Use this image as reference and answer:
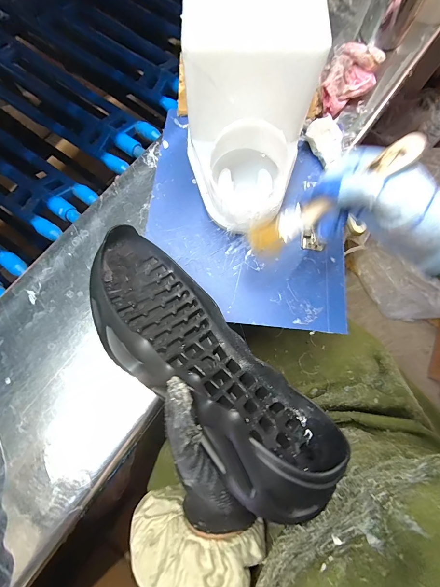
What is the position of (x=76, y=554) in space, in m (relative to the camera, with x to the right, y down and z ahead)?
(-0.343, 0.625, 0.699)

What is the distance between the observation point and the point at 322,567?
0.162 meters

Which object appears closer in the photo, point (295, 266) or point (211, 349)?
point (211, 349)

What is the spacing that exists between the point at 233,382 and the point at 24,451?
233mm

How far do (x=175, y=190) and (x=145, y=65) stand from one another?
280 mm

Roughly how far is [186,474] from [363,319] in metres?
1.058

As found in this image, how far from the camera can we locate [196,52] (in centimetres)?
25.8

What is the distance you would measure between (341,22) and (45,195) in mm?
567

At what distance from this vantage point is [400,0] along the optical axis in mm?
434

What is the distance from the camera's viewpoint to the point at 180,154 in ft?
1.325

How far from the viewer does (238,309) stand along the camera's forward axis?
35.0 cm

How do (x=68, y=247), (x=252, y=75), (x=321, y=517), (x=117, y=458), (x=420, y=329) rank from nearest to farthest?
(x=321, y=517)
(x=252, y=75)
(x=117, y=458)
(x=68, y=247)
(x=420, y=329)

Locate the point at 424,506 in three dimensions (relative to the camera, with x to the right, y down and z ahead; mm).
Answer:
(117, 122, 167)

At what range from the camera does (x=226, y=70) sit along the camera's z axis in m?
0.266

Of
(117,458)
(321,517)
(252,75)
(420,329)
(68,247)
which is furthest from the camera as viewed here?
(420,329)

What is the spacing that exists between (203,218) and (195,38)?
177 mm

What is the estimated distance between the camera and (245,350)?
0.959ft

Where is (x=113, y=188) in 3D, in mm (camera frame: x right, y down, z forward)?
(-145, -142, 397)

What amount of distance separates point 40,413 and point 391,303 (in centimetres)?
110.0

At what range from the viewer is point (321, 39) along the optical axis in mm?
252

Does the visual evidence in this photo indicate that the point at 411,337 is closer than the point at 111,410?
No

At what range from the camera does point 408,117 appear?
1.090 meters

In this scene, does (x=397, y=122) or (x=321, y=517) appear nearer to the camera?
(x=321, y=517)
